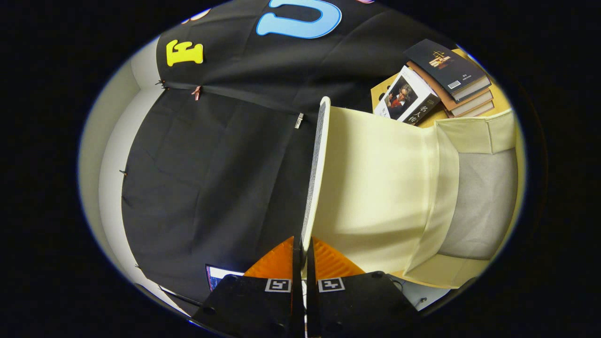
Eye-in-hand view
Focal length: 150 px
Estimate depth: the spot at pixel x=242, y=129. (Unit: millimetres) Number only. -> 756
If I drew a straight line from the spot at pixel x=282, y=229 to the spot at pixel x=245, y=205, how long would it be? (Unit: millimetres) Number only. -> 247
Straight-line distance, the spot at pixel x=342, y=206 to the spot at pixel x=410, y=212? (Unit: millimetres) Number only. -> 113
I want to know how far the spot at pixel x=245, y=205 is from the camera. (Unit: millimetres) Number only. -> 741
